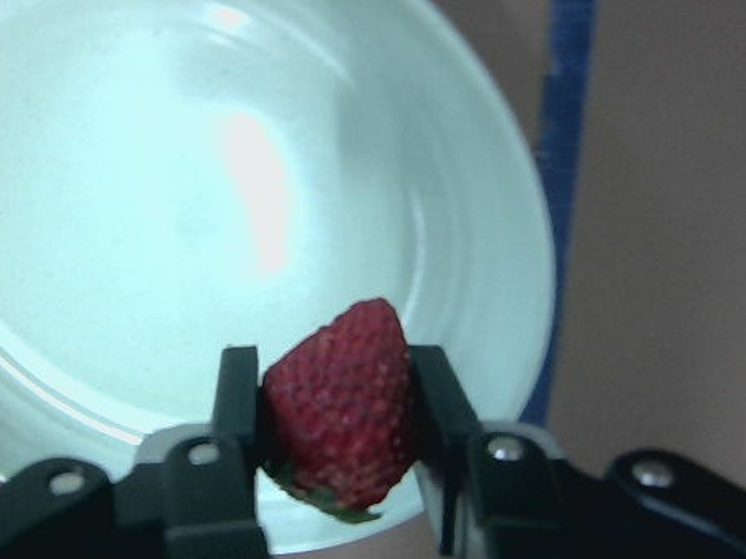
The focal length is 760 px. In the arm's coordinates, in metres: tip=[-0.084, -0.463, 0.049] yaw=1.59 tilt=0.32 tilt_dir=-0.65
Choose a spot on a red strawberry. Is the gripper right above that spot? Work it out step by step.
Red strawberry: at (337, 393)
Going straight down, the gripper lands at: (335, 393)
Error right in the image ≈ 0.003 m
Error up in the image ≈ 0.016 m
Image right, in the arm's axes = (cos(yaw), sin(yaw)) = (cos(1.59), sin(1.59)) = (-0.019, 1.000)
Image up, in the arm's axes = (-sin(yaw), cos(yaw)) = (-1.000, -0.019)
Move = error right × image right + error up × image up = 0.003 × (-0.019, 1.000) + 0.016 × (-1.000, -0.019) = (-0.016, 0.003) m
Goal = tip + move = (-0.084, -0.463) + (-0.016, 0.003) = (-0.100, -0.460) m
Distance to move = √((-0.016)² + 0.003²) = 0.016 m
Lined up (within 0.02 m)? 0.016 < 0.02, so yes
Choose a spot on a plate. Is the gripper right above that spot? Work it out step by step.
Plate: at (124, 119)
Going straight down, the gripper lands at: (335, 393)
Error right in the image ≈ -0.062 m
Error up in the image ≈ 0.041 m
Image right, in the arm's axes = (cos(yaw), sin(yaw)) = (cos(1.59), sin(1.59)) = (-0.019, 1.000)
Image up, in the arm's axes = (-sin(yaw), cos(yaw)) = (-1.000, -0.019)
Move = error right × image right + error up × image up = -0.062 × (-0.019, 1.000) + 0.041 × (-1.000, -0.019) = (-0.040, -0.063) m
Goal = tip + move = (-0.084, -0.463) + (-0.040, -0.063) = (-0.124, -0.526) m
Distance to move = √((-0.040)² + (-0.063)²) = 0.075 m
Lined up (within 0.02 m)? 0.075 ≥ 0.02, so no
